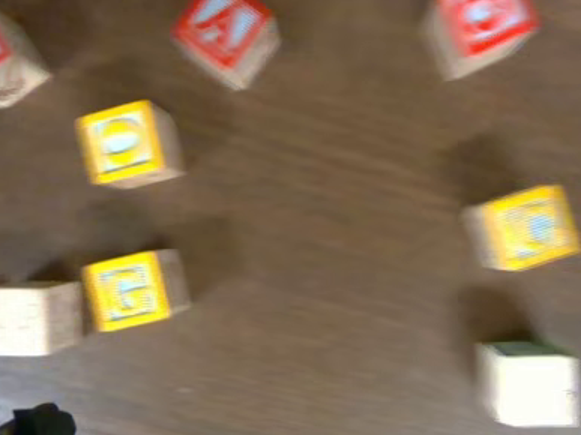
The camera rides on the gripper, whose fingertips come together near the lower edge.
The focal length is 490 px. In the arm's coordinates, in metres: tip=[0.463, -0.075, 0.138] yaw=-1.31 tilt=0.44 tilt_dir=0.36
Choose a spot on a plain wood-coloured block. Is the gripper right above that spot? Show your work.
Plain wood-coloured block: at (29, 314)
Spot straight below the gripper: (327, 318)
Offset right in the image ≈ -0.132 m
Offset up in the image ≈ 0.004 m
Image right, in the arm's axes = (cos(yaw), sin(yaw)) = (cos(-1.31), sin(-1.31)) = (0.258, -0.966)
Image up, in the arm's axes = (-sin(yaw), cos(yaw)) = (0.966, 0.258)
Move = offset right * image right + offset up * image up = -0.132 * (0.258, -0.966) + 0.004 * (0.966, 0.258) = (-0.030, 0.129) m
Goal = tip + move = (0.463, -0.075) + (-0.030, 0.129) = (0.433, 0.054) m
Distance to move = sqrt((-0.030)^2 + 0.129^2) = 0.132 m
Lined up (within 0.02 m)? 0.132 >= 0.02, so no
